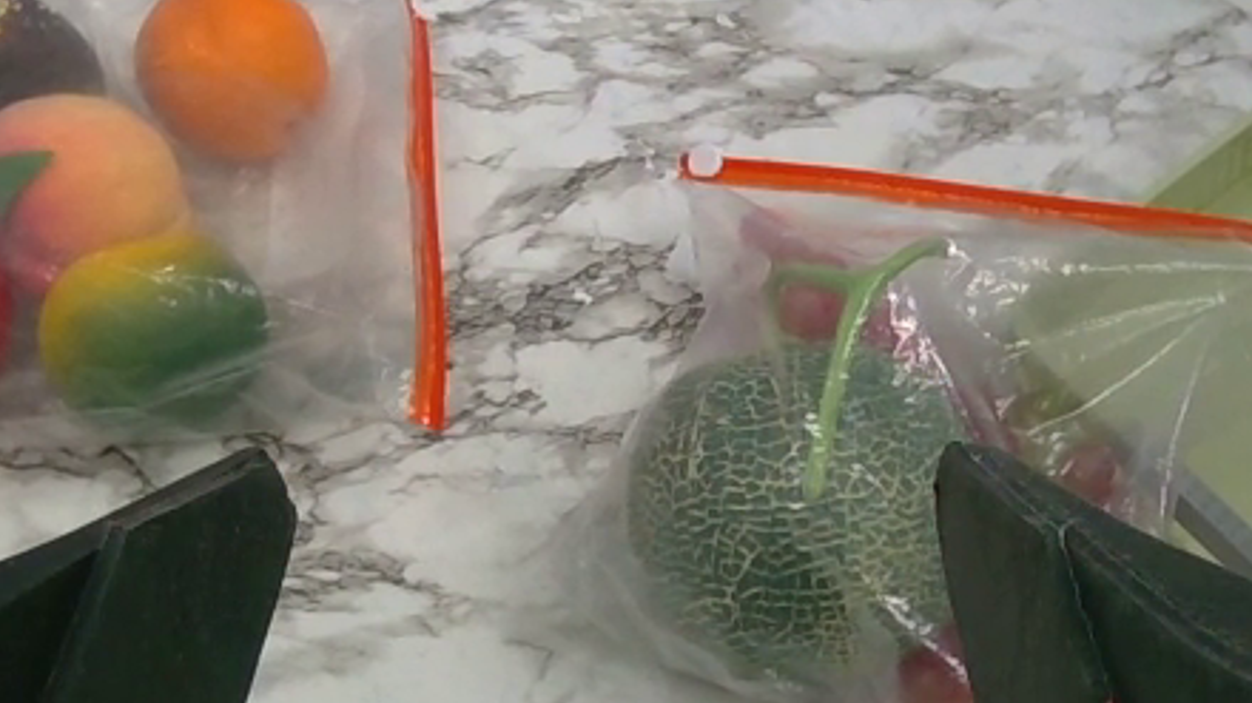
1. What's the yellow-green fruit at pixel (152,323)'s width in centimeters? Just the number.
7.7
2. Let me know the depth of the yellow-green fruit at pixel (152,323). Give it in centimeters. Just the number.
36.9
3. Q: distance between the yellow-green fruit at pixel (152,323) and the green netted melon at pixel (778,579) in centimeters? Just the number.
22.1
